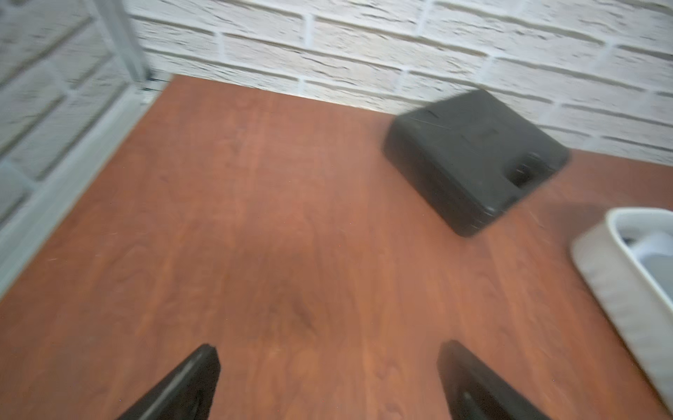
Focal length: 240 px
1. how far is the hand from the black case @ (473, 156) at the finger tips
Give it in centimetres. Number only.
31.8
